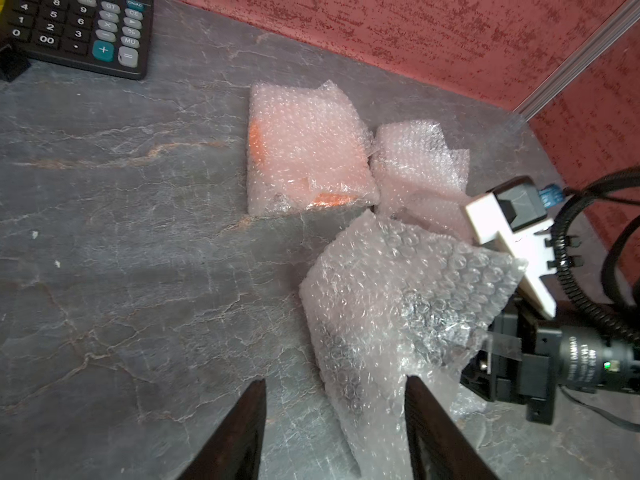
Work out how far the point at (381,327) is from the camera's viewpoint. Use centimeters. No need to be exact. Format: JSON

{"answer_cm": 18}

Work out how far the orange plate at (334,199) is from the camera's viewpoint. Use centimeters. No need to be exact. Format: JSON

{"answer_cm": 30}

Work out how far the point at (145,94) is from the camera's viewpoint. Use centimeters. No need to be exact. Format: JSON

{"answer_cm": 31}

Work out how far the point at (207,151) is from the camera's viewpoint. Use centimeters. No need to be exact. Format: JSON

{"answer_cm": 31}

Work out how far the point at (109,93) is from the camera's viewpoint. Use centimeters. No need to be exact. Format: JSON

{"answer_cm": 30}

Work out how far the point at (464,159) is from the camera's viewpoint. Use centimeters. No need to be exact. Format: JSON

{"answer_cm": 40}

